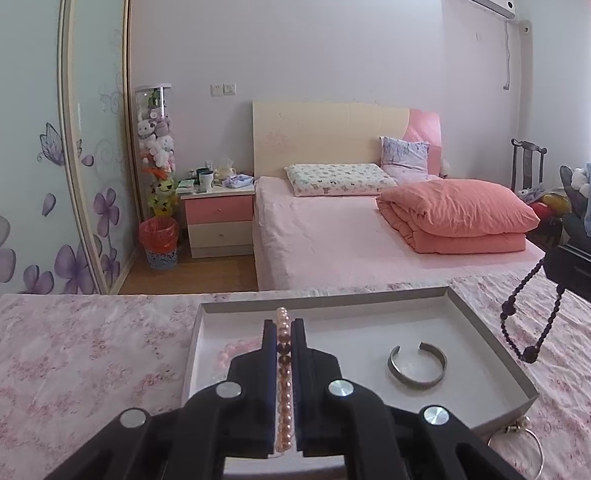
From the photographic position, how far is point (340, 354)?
0.312 m

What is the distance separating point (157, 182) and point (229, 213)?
553mm

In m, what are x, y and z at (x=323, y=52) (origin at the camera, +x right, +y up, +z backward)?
(0.214, 1.347, -1.914)

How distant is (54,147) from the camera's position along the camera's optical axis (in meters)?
0.990

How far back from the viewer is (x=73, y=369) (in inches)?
10.14

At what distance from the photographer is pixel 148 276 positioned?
5.836 ft

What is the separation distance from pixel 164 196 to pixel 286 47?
1.332 meters

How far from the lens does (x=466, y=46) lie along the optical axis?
6.582 ft

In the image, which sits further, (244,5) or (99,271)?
(244,5)

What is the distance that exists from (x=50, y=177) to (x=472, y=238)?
1.803m

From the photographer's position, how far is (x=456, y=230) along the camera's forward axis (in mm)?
1125

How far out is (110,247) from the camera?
1568mm

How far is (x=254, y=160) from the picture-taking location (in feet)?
6.765

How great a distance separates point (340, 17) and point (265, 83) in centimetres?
77.9

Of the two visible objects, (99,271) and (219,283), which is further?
(219,283)

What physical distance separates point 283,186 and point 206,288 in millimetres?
795

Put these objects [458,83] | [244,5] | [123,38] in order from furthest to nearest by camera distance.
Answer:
1. [458,83]
2. [244,5]
3. [123,38]

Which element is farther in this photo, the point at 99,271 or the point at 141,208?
the point at 141,208

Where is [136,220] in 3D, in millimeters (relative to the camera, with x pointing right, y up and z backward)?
(-1155, 153, -2038)

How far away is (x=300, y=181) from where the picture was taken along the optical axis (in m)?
1.797

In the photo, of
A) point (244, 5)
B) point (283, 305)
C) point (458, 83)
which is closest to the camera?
point (283, 305)

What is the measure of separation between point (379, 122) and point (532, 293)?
196.7cm

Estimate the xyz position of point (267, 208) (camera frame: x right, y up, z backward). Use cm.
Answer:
(-14.9, 16.8, -162.7)
